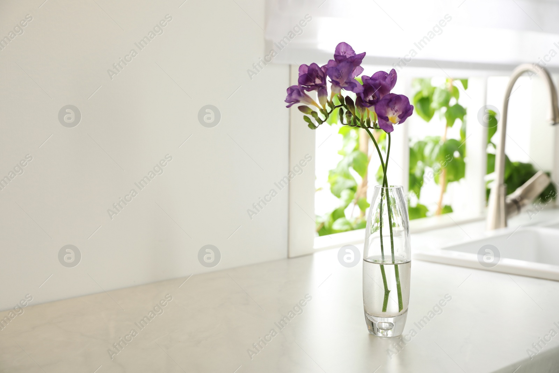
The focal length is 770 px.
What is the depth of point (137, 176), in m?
1.28
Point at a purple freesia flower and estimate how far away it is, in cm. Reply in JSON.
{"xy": [345, 69], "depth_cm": 100.6}
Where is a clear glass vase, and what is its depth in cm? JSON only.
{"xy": [386, 263], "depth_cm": 105.4}
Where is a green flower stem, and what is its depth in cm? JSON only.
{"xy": [380, 222], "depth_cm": 105.7}
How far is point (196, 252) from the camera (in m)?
1.38
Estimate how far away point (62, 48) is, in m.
1.18
